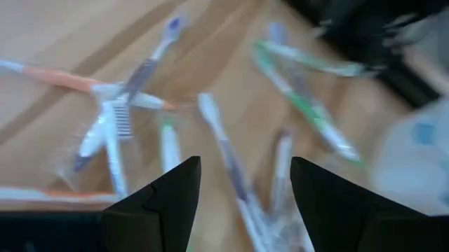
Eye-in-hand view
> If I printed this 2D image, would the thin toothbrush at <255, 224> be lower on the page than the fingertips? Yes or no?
Yes.
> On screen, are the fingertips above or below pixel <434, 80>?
In the 2D image, the fingertips are below pixel <434, 80>.
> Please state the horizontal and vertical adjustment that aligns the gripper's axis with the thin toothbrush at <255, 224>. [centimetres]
The move is 1.7 centimetres right and 9.8 centimetres down.
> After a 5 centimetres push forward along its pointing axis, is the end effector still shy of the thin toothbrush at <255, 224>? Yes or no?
Yes
